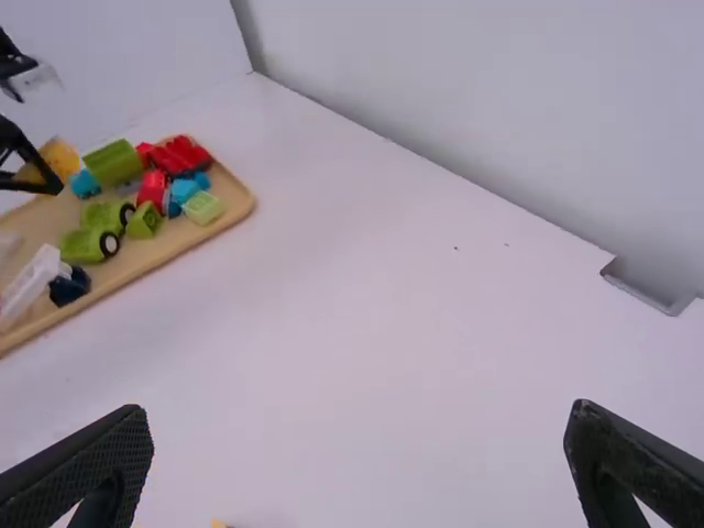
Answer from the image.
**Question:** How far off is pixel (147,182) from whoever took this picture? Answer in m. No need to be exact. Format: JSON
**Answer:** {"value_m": 0.56}

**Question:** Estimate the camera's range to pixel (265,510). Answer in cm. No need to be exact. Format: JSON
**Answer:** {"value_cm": 28}

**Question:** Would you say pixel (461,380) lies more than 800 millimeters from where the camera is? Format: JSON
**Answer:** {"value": false}

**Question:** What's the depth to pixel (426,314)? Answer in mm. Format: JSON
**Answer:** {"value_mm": 373}

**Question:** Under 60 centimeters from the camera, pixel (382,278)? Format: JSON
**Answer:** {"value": true}

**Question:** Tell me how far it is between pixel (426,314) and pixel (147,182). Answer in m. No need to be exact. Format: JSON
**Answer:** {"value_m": 0.41}

